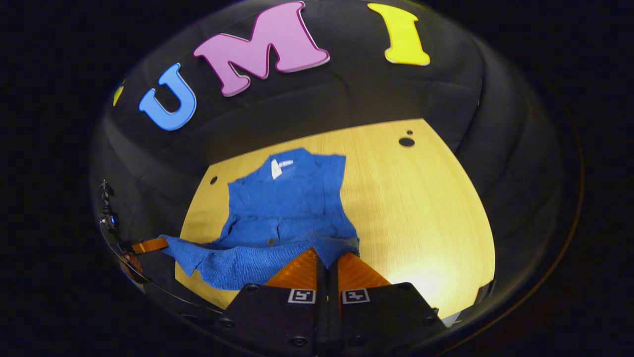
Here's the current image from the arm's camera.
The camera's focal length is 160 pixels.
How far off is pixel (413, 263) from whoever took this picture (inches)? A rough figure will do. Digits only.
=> 10
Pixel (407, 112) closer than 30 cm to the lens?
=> no
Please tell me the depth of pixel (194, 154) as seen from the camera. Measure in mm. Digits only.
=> 636
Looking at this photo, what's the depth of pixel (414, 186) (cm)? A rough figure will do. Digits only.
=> 36
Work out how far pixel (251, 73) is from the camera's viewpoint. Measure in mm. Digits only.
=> 323
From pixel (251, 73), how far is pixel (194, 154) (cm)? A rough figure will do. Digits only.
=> 58
